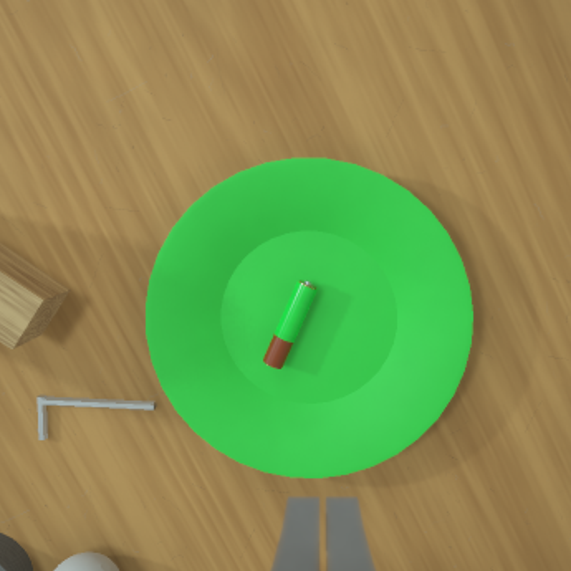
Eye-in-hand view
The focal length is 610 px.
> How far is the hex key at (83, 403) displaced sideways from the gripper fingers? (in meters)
Left: 0.122 meters
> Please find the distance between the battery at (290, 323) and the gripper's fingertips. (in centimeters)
20.9 centimeters
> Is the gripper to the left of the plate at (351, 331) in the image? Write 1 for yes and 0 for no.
1
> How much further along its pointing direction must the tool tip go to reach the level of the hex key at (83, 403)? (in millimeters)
220 millimeters
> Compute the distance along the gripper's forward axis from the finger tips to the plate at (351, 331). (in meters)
0.218 meters
